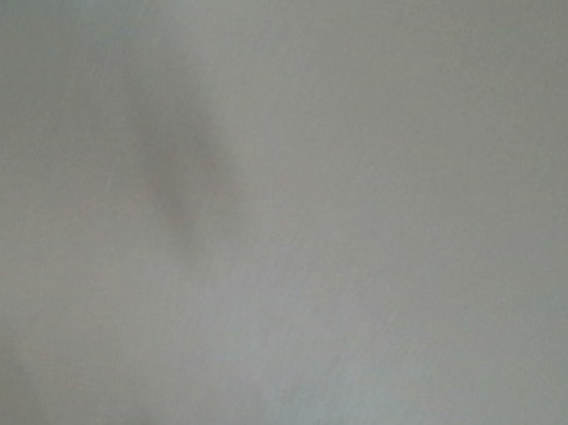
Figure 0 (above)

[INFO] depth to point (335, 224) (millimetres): 285
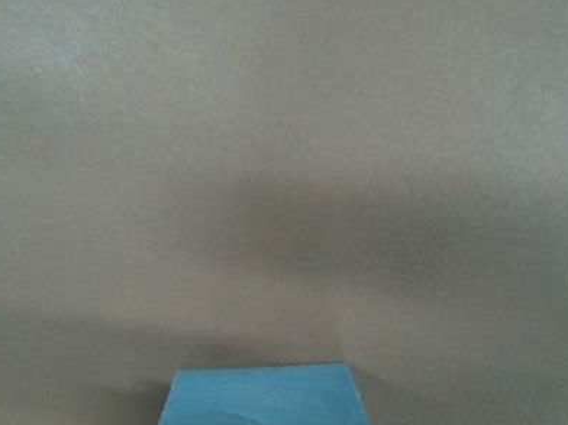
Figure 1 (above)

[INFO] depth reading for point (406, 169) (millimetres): 185
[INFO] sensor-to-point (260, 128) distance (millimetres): 181
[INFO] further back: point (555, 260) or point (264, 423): point (555, 260)
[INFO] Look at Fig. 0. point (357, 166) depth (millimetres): 284
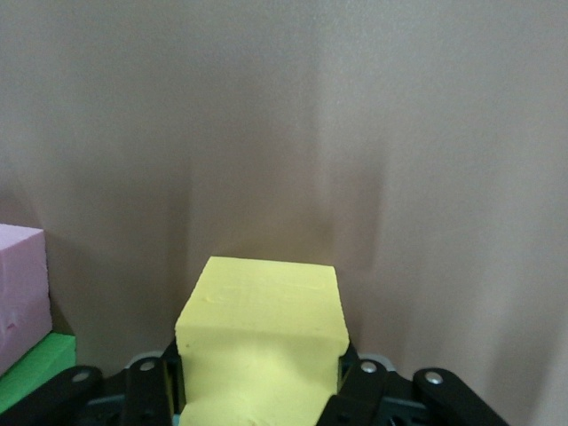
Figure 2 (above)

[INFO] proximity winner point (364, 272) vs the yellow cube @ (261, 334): yellow cube @ (261, 334)
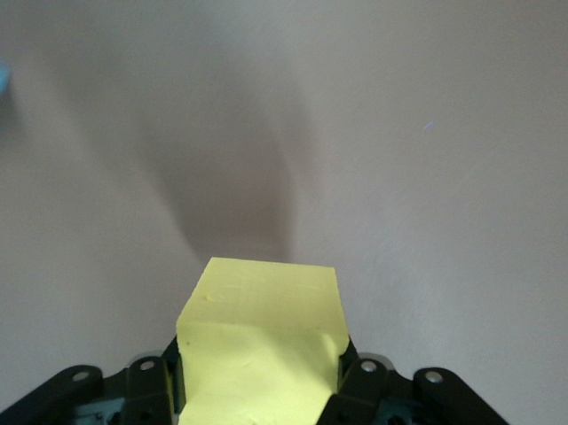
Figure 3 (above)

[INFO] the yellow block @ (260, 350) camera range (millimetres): 118
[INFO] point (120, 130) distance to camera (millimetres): 221
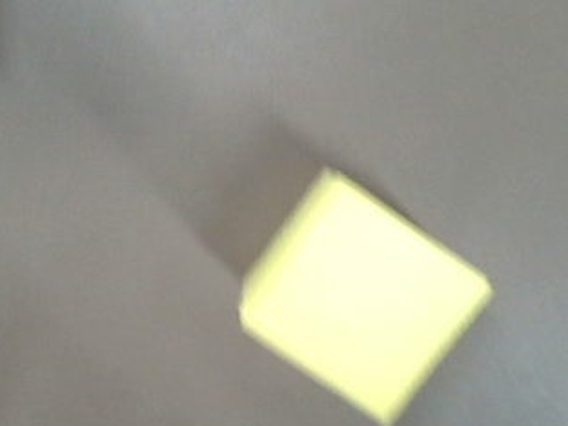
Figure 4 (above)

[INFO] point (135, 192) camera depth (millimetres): 298
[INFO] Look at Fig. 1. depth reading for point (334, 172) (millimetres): 184
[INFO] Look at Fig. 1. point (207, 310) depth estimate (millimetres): 191
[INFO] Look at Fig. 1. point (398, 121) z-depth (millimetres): 183
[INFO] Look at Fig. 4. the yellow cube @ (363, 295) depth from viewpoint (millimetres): 242
